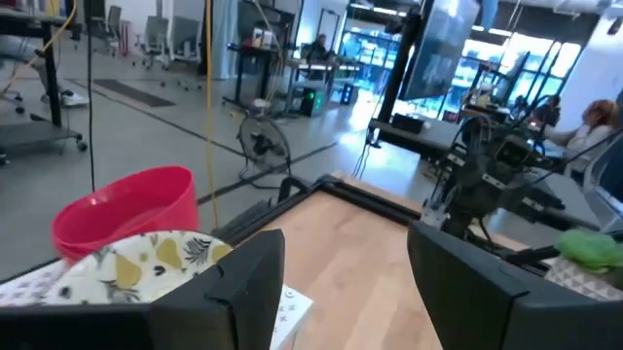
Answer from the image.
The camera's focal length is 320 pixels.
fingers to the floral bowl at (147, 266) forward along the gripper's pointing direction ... 9.6 cm
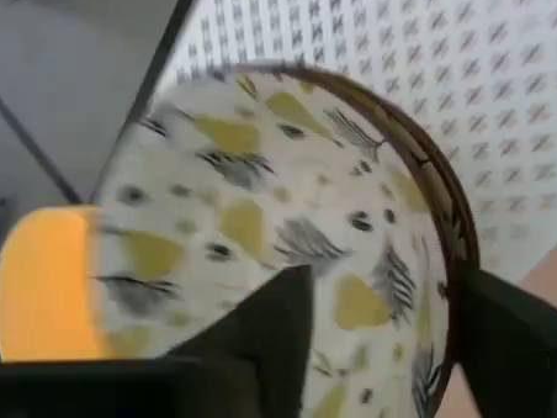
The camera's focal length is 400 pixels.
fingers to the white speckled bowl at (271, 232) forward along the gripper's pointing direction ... 2.0 cm
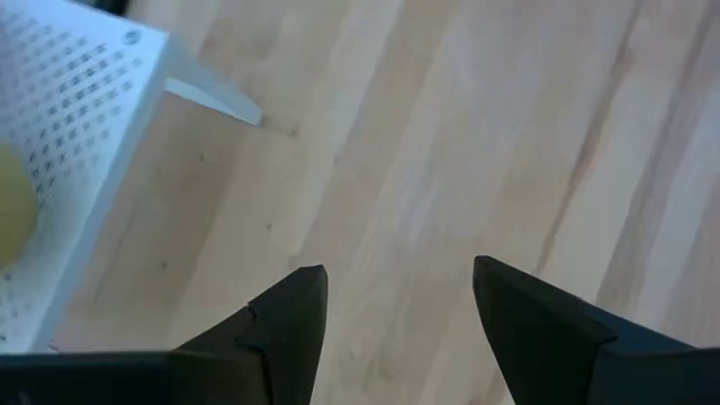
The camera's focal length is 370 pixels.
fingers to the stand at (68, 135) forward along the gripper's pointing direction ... 13.4 cm
